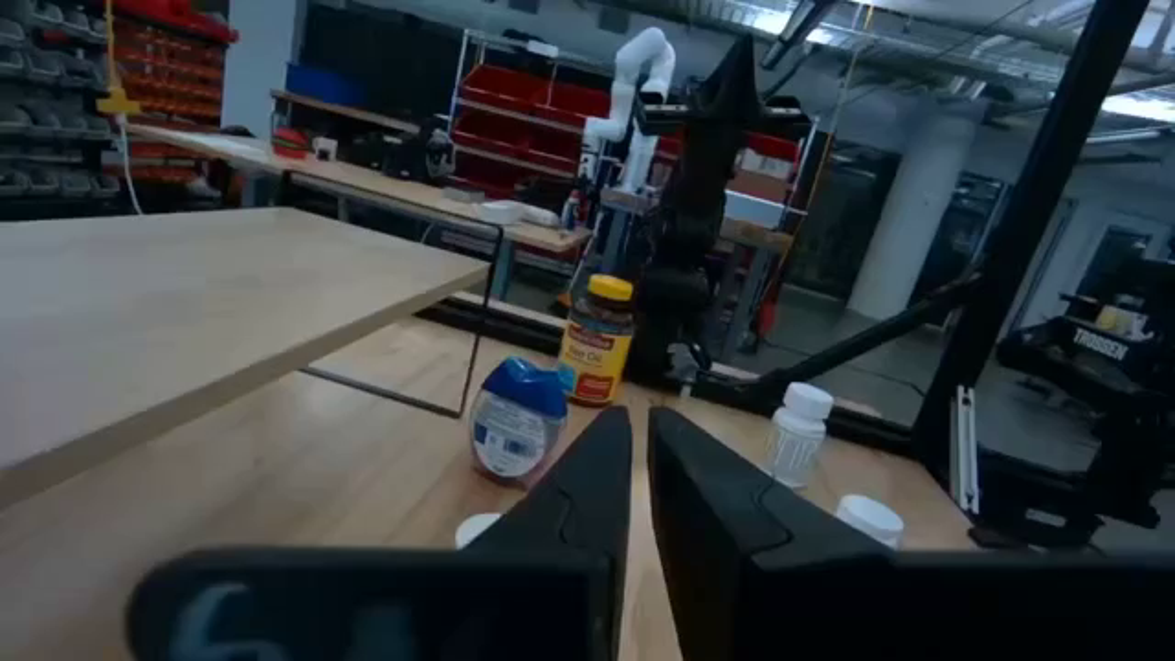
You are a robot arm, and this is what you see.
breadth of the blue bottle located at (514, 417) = 6.8cm
